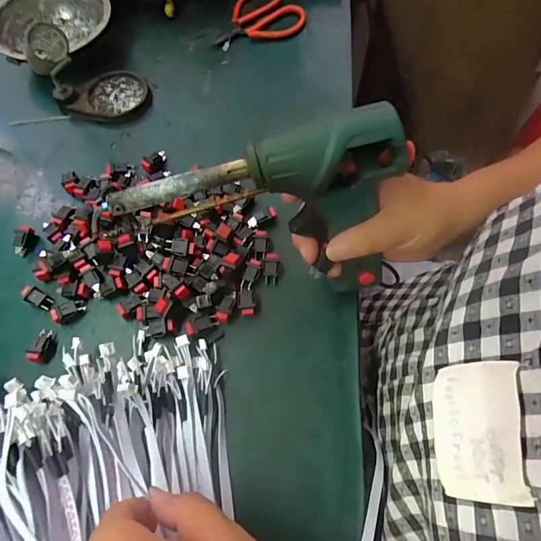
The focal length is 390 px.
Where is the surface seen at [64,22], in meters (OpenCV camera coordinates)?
(-0.234, -0.283, 0.441)

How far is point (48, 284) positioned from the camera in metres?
0.329

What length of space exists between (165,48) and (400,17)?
0.466m

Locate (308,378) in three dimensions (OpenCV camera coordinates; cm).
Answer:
(2.9, 8.2, 29.4)

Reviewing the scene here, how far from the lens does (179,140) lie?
0.403 m

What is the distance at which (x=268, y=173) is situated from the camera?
0.714ft

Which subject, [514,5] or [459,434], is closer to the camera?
[459,434]

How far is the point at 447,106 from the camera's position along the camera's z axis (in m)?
0.839

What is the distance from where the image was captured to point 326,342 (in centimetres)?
30.0

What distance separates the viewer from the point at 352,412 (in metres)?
0.284

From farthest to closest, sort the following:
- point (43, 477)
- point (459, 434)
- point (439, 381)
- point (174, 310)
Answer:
1. point (174, 310)
2. point (43, 477)
3. point (439, 381)
4. point (459, 434)

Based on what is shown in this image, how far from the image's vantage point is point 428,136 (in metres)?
0.907

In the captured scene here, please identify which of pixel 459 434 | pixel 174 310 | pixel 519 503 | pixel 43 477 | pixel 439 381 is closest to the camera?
pixel 519 503

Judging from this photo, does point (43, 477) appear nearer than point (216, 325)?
Yes

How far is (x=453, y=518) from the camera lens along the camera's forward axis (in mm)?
170

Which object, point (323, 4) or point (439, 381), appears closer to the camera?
point (439, 381)

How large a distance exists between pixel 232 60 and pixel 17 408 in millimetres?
380

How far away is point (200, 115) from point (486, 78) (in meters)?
0.687

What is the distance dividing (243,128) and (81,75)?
17.6 cm

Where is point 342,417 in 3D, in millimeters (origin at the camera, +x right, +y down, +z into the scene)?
(53, 108, 284)

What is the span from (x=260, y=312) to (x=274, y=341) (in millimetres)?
27

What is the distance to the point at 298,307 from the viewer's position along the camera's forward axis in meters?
0.311

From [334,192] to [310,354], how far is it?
129 mm
